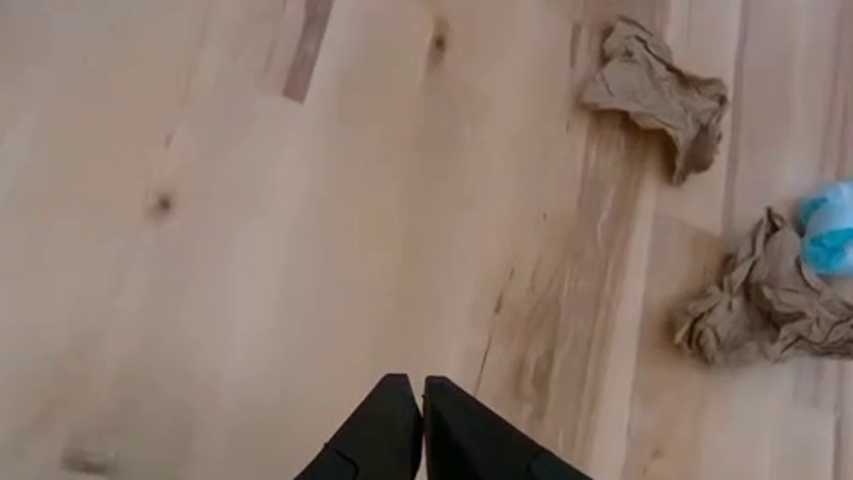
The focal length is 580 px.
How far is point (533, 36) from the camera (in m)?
0.277
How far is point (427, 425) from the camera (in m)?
0.095
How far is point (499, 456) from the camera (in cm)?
7.3
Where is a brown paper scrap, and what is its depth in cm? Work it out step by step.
Position in the image: (673, 100)
Edge pixels: (603, 65), (717, 144)
Size in the image = √((717 − 603)² + (144 − 65)²) = 139 px
True size ≈ 6.7 cm
Depth = focal length × true size / size in the image = 580 × 6.7 / 139 = 28.0 cm
